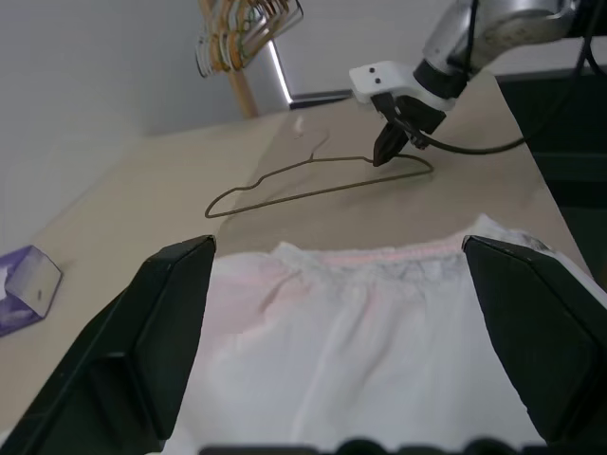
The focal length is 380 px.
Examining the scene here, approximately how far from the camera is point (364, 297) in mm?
303

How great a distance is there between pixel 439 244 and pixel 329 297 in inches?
4.85

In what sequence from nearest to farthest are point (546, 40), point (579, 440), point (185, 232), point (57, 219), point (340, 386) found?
point (579, 440), point (340, 386), point (546, 40), point (185, 232), point (57, 219)

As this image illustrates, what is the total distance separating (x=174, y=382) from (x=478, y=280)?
0.259ft

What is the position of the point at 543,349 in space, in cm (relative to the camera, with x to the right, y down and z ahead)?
(4.7, 2.3, 7.1)

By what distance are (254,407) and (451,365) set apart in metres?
0.141

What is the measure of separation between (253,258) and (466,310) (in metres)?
0.196

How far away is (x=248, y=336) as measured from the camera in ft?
1.037

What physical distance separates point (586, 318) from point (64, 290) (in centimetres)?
58.4

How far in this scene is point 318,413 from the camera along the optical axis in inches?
9.73

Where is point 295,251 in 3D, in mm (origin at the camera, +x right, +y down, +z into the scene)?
(-6, 24, 383)

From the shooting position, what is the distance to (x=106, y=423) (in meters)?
0.061

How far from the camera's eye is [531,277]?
2.96 inches

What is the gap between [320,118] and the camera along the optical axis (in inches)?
28.15

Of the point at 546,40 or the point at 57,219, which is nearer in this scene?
the point at 546,40

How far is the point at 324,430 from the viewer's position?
0.240 m

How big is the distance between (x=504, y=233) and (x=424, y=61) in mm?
199

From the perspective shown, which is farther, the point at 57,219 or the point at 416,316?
the point at 57,219

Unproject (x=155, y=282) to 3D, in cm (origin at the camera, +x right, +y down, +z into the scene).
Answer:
(-2.8, 1.0, 7.2)

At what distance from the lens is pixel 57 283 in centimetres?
51.8

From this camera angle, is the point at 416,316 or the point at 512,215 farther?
the point at 512,215

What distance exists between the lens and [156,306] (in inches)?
2.62

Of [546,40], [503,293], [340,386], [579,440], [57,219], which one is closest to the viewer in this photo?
[579,440]
